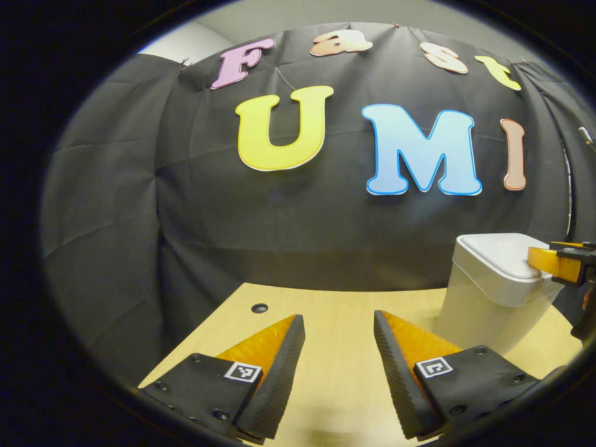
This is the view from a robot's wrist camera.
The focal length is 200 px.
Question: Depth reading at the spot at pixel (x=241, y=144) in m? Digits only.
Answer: 0.632

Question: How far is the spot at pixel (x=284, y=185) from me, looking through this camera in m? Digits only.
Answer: 0.620

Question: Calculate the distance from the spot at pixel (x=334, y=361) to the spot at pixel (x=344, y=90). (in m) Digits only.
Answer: 0.872

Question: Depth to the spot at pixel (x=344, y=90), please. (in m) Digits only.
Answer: 0.504

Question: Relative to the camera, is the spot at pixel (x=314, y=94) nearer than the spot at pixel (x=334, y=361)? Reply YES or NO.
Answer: NO

